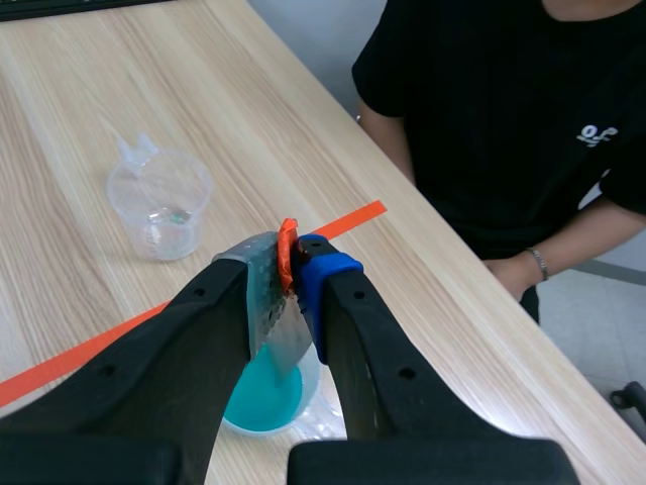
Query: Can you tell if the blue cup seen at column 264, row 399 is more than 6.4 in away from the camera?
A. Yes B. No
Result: A.
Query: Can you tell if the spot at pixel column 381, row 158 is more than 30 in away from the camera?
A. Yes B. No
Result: B.
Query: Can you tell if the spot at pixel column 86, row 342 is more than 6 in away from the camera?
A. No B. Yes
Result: B.
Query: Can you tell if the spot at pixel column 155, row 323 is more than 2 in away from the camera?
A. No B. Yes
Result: B.
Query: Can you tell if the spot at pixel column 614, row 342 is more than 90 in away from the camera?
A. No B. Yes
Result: A.
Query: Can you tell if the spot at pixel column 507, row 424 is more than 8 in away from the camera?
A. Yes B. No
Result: A.
